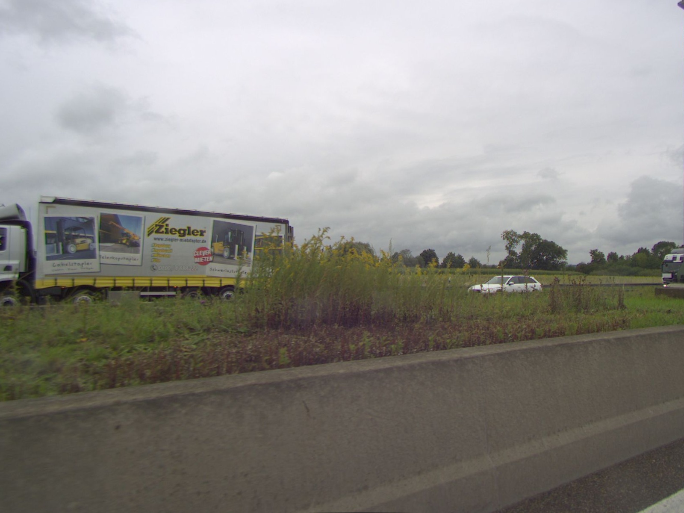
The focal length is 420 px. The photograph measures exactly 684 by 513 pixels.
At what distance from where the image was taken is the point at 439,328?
3504 mm

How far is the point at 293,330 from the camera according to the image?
3.68 meters

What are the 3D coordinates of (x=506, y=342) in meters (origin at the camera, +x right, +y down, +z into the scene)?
(1.17, 0.59, 2.93)

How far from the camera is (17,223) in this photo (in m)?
14.6

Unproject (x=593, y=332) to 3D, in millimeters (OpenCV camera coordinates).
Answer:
(2088, 608, 3388)

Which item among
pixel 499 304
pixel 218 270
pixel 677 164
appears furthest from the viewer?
pixel 218 270

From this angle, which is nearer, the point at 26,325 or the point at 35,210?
the point at 26,325

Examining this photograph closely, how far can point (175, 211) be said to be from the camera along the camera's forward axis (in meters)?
16.9

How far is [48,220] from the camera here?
15.1 meters

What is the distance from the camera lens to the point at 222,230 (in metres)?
17.8

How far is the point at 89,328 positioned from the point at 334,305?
2030mm

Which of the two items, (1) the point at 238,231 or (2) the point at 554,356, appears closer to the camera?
(2) the point at 554,356

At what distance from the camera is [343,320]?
4.10 meters

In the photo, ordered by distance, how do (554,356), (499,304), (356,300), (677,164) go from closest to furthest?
1. (554,356)
2. (356,300)
3. (499,304)
4. (677,164)

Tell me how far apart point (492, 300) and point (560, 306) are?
0.90 m

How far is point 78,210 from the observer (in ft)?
50.3

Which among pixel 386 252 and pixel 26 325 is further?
pixel 386 252

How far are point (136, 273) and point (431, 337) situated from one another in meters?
15.3

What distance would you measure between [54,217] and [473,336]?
52.8 feet

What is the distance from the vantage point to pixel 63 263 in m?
16.8

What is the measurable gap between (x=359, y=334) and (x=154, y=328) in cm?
165

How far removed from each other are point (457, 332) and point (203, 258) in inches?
613

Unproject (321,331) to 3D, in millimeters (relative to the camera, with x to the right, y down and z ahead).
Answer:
(-162, 585, 3441)
